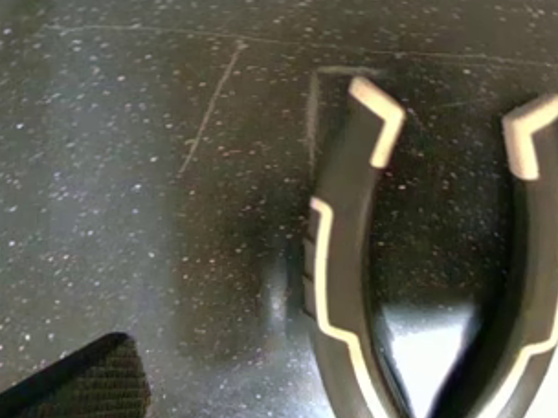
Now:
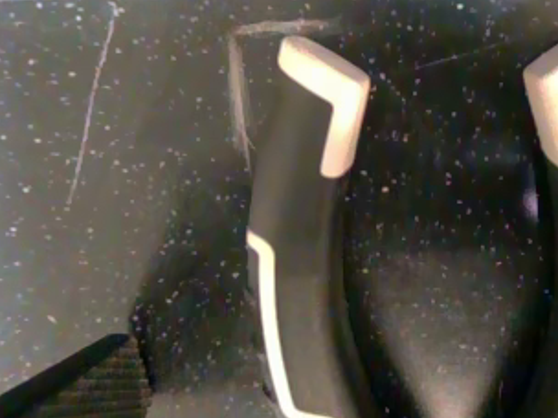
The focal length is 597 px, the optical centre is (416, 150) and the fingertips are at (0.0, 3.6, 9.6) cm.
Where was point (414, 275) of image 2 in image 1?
[414, 250]
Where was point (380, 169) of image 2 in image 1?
[401, 173]
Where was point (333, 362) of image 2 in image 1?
[360, 295]
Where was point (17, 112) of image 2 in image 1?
[159, 105]
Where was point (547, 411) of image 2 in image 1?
[498, 345]
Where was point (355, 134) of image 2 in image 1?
[393, 143]
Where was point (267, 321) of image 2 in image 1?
[319, 259]
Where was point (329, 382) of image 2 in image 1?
[355, 307]
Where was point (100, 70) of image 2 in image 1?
[221, 83]
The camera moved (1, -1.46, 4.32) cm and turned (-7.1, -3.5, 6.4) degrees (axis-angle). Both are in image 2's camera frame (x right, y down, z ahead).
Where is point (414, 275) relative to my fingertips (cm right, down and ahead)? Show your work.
Same point in image 1: (414, 250)
Lens distortion: small
Without the rotation = (414, 250) rotated by (7.1, 3.5, -6.4) degrees = (457, 173)
Shift in y = 173 - 275 = -102 px
Pixels from centre = 173 - 150 = 23 px
Depth = (focal length * move down - pixels from centre * move ahead) / shift = (597 * (-1.46) - 23 * 4.32) / (-102) = (-871.62 - 99.36) / (-102) = -970.98 / (-102) = 9.5 cm
Right of the camera = (x - centre x) * depth / focal length = (414 - 416) * 9.5 / 597 = 0.0 cm
Down from the camera = (y - centre y) * depth / focal length = (275 - 150) * 9.5 / 597 = 2.0 cm
From the fingertips = (right, down, depth) - fingertips = (0.0, 2.0, 9.5) - (0.0, 3.6, 9.6) = (0.0, -1.6, -0.1) cm
If I closed now, would that point be between the fingertips? maybe
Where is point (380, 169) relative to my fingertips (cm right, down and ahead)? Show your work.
Same point in image 1: (401, 173)
Lens distortion: small
Without the rotation = (401, 173) rotated by (7.1, 3.5, -6.4) degrees = (436, 99)
Shift in y = 99 - 169 = -70 px
Pixels from centre = 99 - 150 = -51 px
Depth = (focal length * move down - pixels from centre * move ahead) / shift = (597 * (-1.46) - (-51) * 4.32) / (-70) = (-871.62 - (-220.32)) / (-70) = -651.3 / (-70) = 9.3 cm
Right of the camera = (x - centre x) * depth / focal length = (380 - 416) * 9.3 / 597 = -0.6 cm
Down from the camera = (y - centre y) * depth / focal length = (169 - 150) * 9.3 / 597 = 0.3 cm
From the fingertips = (right, down, depth) - fingertips = (-0.6, 0.3, 9.3) - (0.0, 3.6, 9.6) = (-0.6, -3.3, -0.3) cm
If I closed now, would that point be between the fingertips? no
